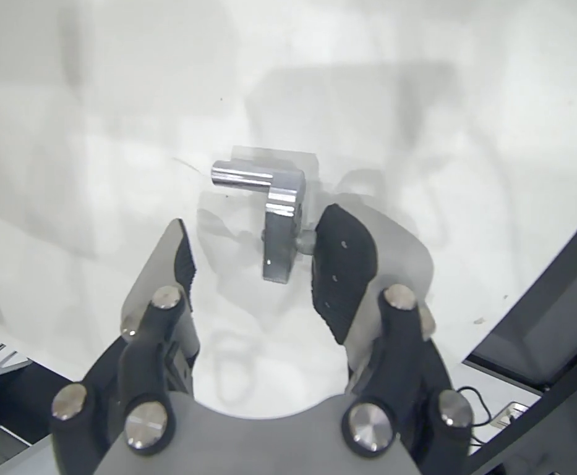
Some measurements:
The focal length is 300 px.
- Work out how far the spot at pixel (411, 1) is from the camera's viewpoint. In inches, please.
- 3.2 in
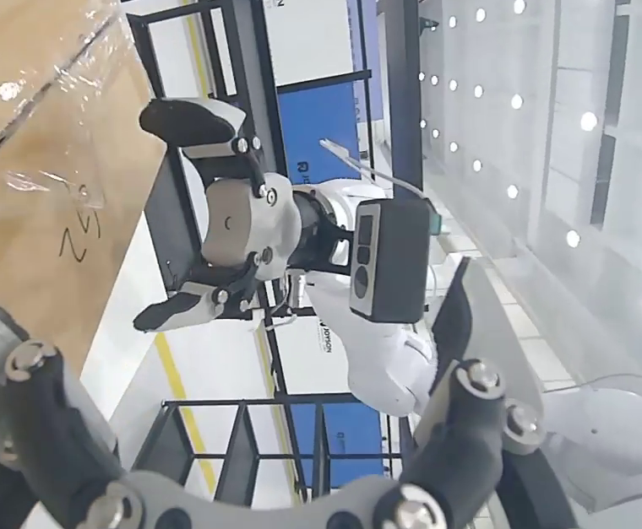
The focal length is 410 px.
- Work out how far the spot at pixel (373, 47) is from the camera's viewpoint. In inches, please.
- 105.6 in
